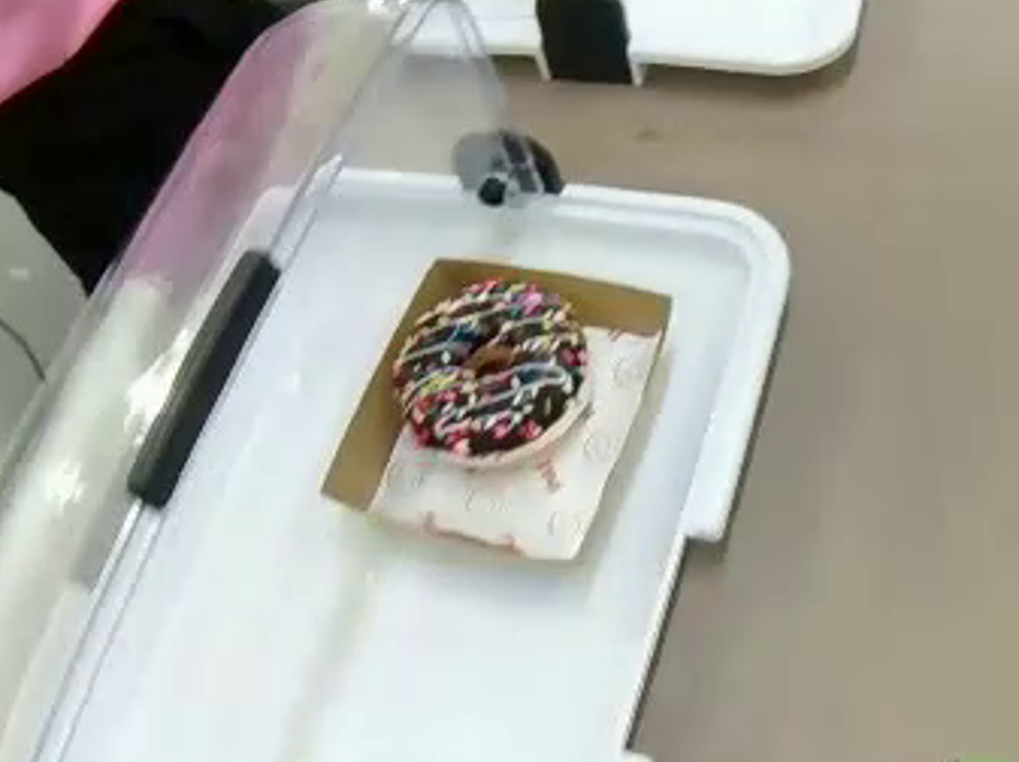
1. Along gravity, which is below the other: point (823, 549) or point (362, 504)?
point (823, 549)
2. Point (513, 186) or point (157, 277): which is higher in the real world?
point (157, 277)
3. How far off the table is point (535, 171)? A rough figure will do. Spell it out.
fifty-two millimetres
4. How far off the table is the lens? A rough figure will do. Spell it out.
four hundred fifty-three millimetres
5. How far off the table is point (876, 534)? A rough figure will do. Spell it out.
zero millimetres
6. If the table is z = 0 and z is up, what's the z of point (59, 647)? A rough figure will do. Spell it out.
one hundred eighty-seven millimetres
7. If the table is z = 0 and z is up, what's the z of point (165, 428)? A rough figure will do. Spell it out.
one hundred ninety-seven millimetres
